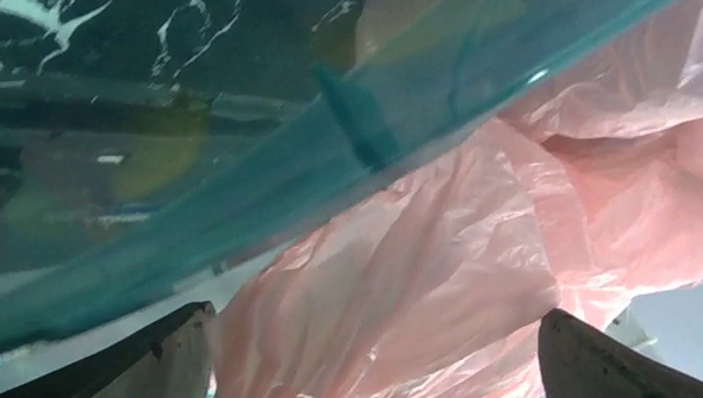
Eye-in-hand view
The point at <213, 226> is how far from the camera?
Options: 9.6cm | 15.5cm
9.6cm
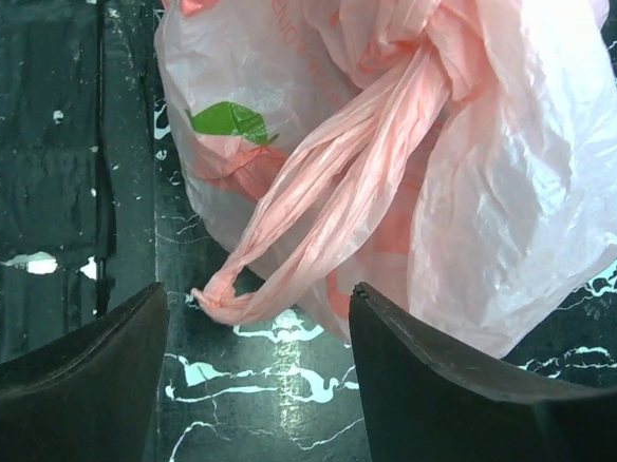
The point at <108, 370> is how far from the camera?
Options: 26.1cm | 8.8cm | 15.1cm
8.8cm
